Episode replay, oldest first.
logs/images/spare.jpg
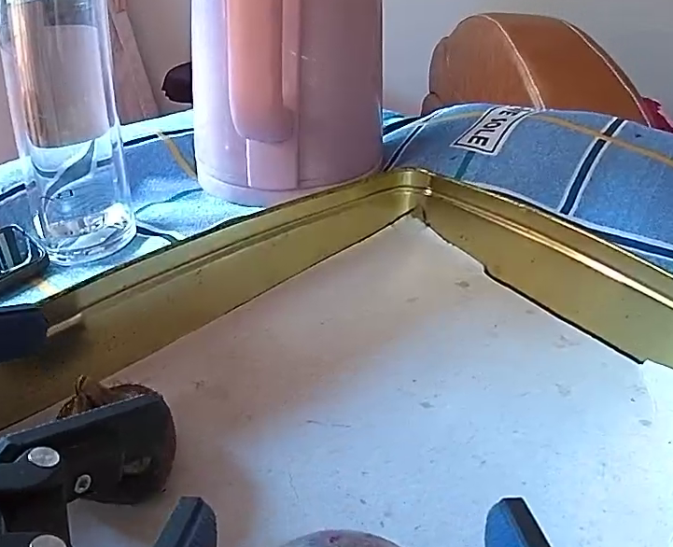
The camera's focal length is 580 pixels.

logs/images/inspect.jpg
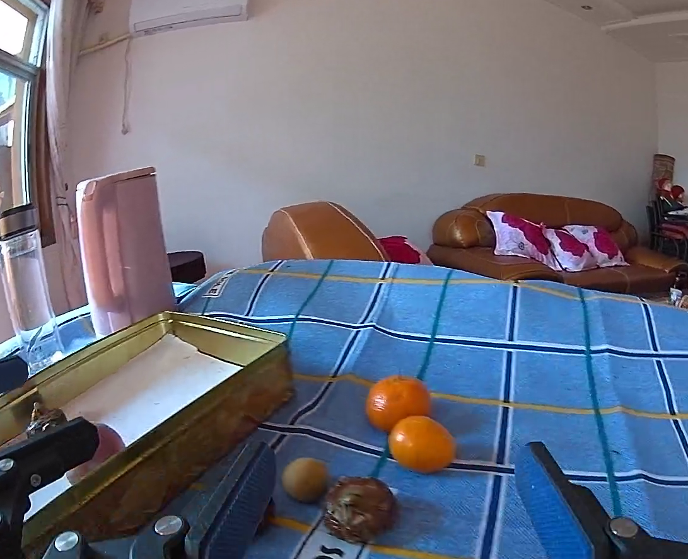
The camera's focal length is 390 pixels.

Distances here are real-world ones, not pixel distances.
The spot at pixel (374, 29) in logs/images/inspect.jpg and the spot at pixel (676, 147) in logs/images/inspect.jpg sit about 3.365 m from each other.
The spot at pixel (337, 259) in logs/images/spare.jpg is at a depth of 0.278 m.
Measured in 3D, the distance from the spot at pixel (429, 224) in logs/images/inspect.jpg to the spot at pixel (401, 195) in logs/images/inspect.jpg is 0.313 m.
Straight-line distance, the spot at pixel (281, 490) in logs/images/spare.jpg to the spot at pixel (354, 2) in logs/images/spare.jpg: 0.291 m.
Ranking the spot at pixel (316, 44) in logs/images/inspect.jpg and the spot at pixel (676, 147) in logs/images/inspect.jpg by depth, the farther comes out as the spot at pixel (676, 147) in logs/images/inspect.jpg.
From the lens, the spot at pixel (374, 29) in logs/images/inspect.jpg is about 2.358 m away.
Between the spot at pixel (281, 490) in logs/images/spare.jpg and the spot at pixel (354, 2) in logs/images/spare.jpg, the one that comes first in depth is the spot at pixel (281, 490) in logs/images/spare.jpg.
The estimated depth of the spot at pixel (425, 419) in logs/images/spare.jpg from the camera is 0.198 m.
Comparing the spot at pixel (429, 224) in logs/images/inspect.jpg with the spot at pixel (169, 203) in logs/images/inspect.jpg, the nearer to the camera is the spot at pixel (169, 203) in logs/images/inspect.jpg.
